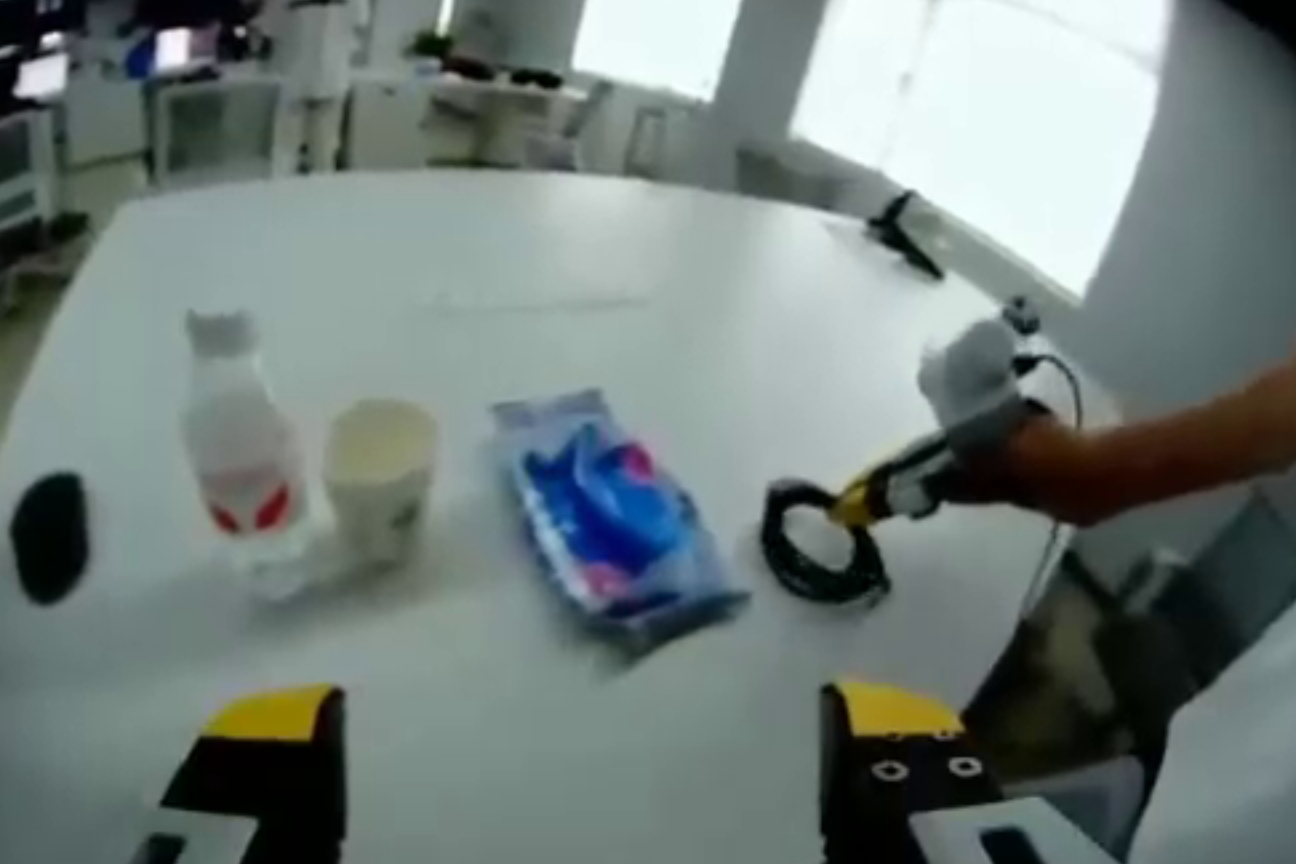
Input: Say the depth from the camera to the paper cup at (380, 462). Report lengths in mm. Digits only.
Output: 292
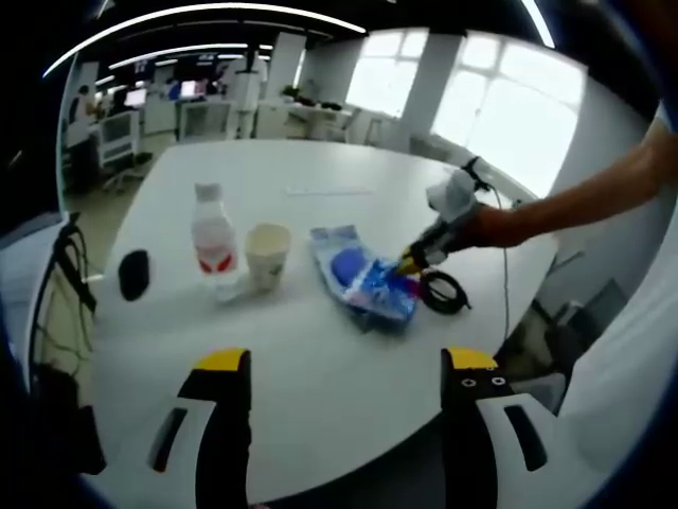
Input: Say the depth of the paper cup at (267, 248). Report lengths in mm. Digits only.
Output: 299
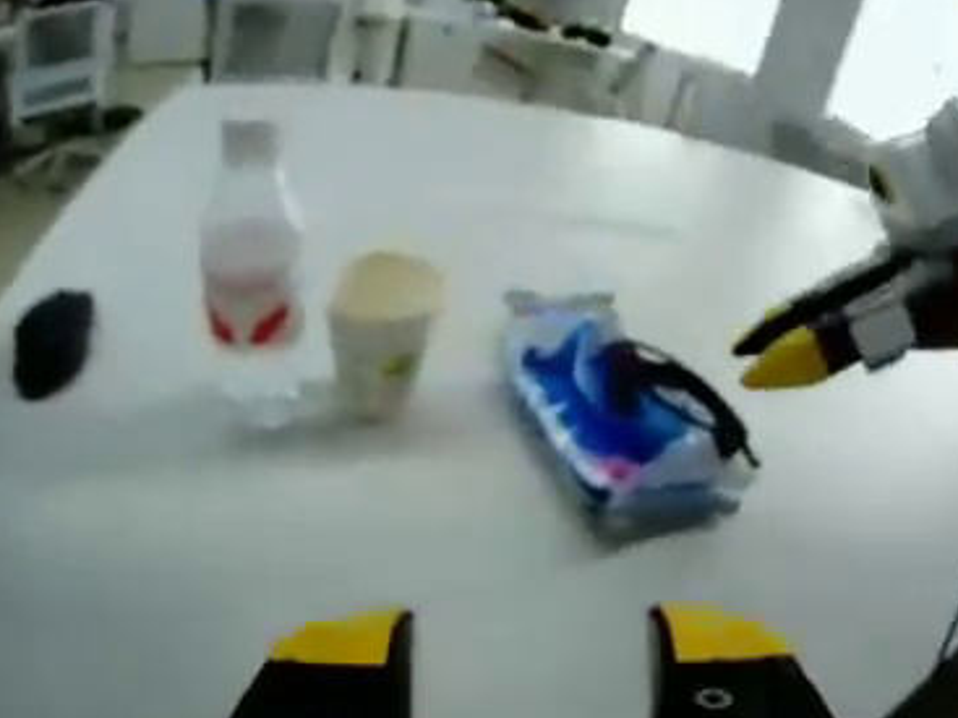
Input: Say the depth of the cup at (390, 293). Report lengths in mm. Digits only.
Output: 304
